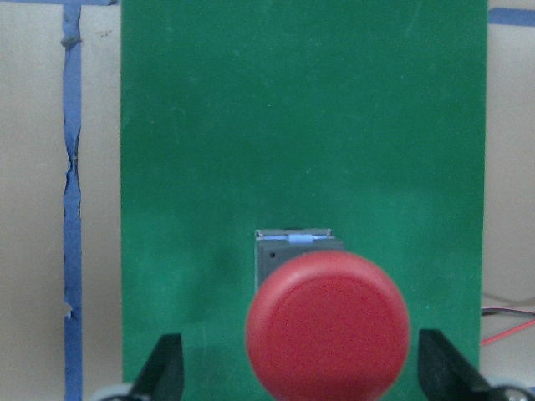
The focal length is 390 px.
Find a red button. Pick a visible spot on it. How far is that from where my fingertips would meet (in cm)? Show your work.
Where the fingertips would meet: pixel (298, 341), depth: about 16.0 cm
Red button: pixel (328, 334), depth: about 11.3 cm
Forward = object depth - fingertip depth = 11.3 - 16.0 = -4.7 cm
Right of the fingertips: about 0.5 cm
Down from the fingertips: about -1.9 cm
Total distance = sqrt(forward^2 + right^2 + down^2) = sqrt((-4.7)^2 + 0.5^2 + (-1.9)^2) = 5.1 cm
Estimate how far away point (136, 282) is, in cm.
15.6
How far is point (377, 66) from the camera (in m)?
0.16
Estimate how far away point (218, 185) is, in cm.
15.6
